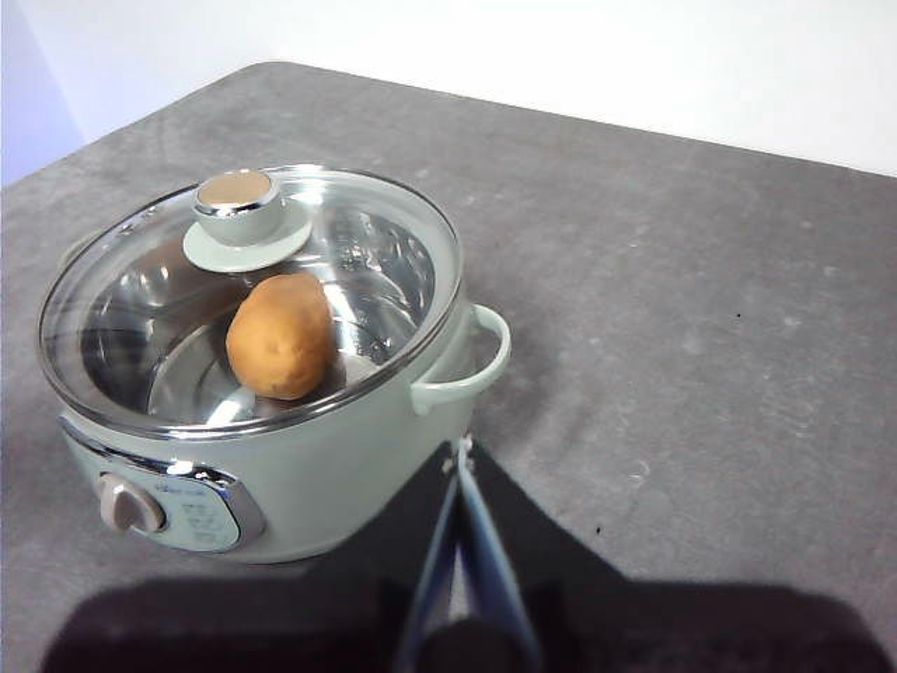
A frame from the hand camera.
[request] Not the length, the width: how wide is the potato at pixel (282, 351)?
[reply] It measures about 64mm.
